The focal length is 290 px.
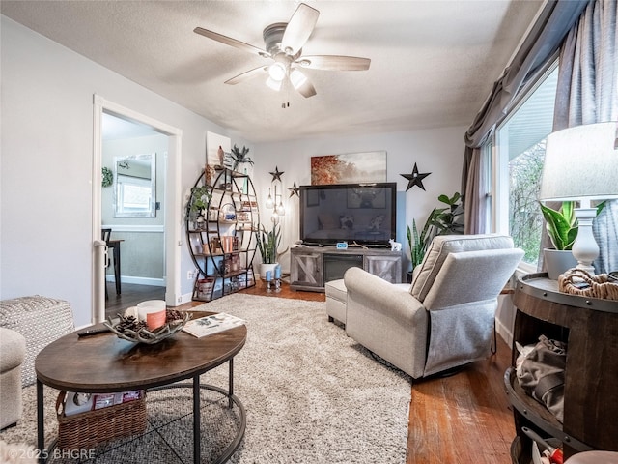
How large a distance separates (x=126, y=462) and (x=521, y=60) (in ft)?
9.76

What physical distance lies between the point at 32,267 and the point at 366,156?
13.4 ft

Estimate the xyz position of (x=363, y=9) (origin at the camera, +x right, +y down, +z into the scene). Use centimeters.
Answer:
(35, -145, 187)

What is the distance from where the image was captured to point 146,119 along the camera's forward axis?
9.99 feet

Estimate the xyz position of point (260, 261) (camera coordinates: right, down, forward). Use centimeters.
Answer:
(-88, 53, 516)

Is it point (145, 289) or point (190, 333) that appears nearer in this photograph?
point (190, 333)

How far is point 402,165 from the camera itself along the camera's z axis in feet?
14.4

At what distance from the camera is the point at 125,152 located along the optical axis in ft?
15.6

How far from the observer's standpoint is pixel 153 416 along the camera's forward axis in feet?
4.75

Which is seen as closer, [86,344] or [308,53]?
[86,344]

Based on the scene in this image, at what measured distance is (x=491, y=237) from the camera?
5.68 feet

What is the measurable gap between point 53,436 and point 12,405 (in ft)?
0.93

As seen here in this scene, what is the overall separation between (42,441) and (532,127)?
357 centimetres

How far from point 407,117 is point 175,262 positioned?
350 centimetres

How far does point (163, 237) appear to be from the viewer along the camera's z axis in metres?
4.60

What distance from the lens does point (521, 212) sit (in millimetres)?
2568

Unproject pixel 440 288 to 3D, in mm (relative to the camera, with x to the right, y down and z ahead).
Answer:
(751, 322, 1636)

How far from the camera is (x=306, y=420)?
4.69 ft

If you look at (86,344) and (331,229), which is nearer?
(86,344)

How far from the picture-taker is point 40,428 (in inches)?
42.2

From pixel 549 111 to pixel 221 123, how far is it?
12.1ft

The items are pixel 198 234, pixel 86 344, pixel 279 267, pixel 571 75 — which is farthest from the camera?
pixel 279 267

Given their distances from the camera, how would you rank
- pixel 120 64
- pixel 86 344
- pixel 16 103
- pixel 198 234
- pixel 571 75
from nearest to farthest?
pixel 86 344
pixel 571 75
pixel 16 103
pixel 120 64
pixel 198 234
